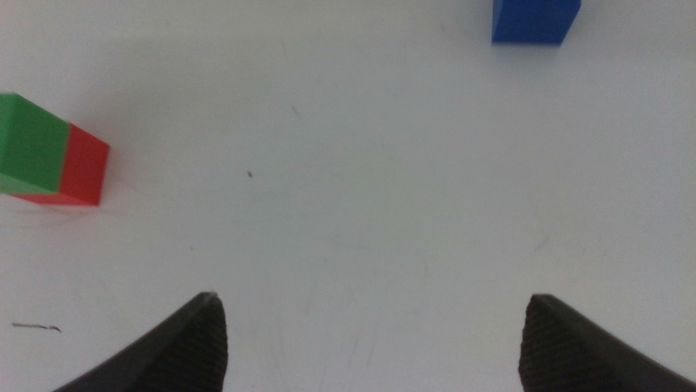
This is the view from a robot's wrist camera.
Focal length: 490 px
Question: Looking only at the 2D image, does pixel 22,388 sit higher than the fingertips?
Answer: no

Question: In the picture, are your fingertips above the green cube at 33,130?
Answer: no

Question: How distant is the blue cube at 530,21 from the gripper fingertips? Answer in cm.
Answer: 29.8 cm

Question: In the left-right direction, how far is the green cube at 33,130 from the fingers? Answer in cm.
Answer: left by 20.7 cm

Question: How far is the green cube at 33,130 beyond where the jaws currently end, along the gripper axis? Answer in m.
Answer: 0.207 m

